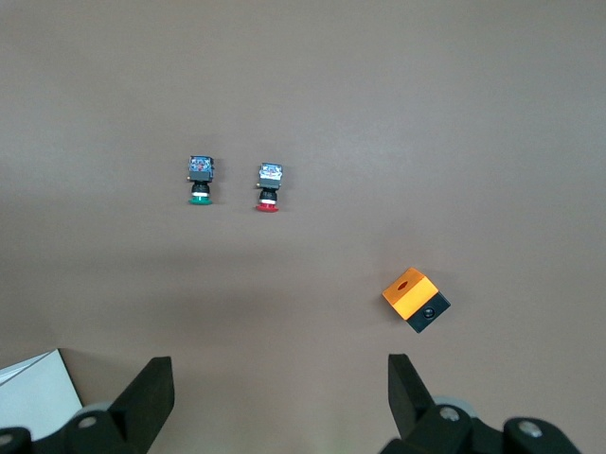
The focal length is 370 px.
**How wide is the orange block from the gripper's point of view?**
approximately 7.1 cm

